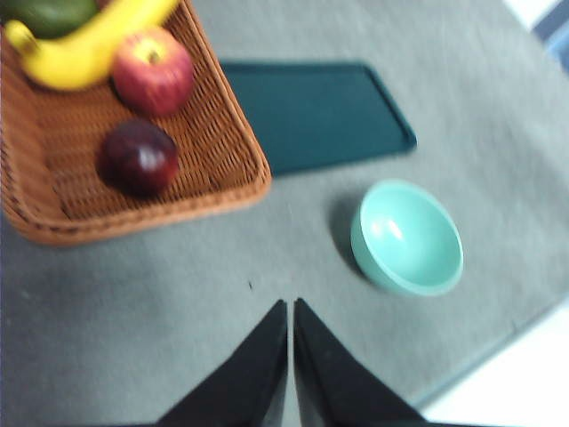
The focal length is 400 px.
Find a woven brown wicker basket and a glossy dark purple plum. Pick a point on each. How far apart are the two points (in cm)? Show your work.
Woven brown wicker basket: at (227, 143), depth: about 37.7 cm
Glossy dark purple plum: at (138, 157), depth: about 30.8 cm
Difference in the image plane: about 6.1 cm
Depth difference = 37.7 - 30.8 = 6.9 cm
Straight-line distance = sqrt(difference in the image plane^2 + depth difference^2) = sqrt(6.1^2 + 6.9^2) = 9.2 cm
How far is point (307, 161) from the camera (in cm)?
46.2
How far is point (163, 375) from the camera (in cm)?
30.4
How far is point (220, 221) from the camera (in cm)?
38.4
